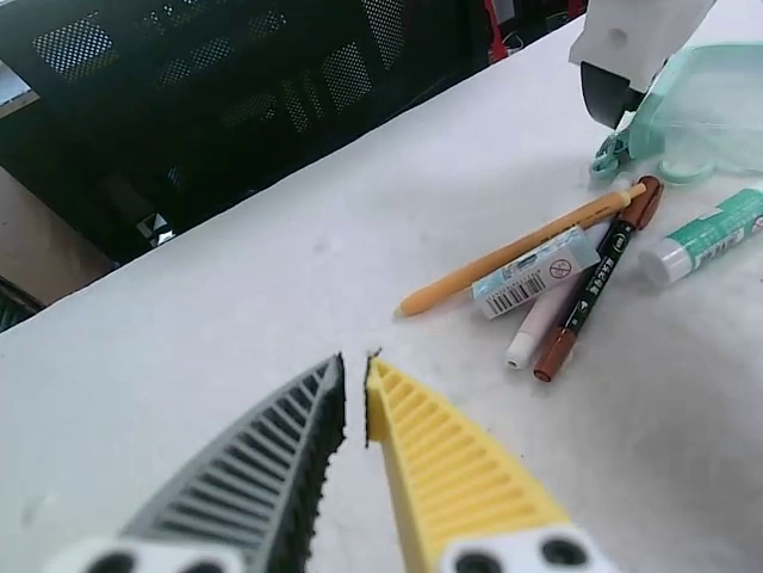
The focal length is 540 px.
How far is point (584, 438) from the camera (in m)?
0.209
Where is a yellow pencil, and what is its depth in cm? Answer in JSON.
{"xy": [512, 253], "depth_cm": 27.8}
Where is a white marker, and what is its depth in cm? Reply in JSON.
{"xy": [537, 328], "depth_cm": 24.2}
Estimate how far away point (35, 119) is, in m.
1.272
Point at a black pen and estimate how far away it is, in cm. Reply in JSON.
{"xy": [590, 293], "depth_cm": 24.6}
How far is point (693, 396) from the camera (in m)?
0.206
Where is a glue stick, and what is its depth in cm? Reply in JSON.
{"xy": [702, 233], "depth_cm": 23.4}
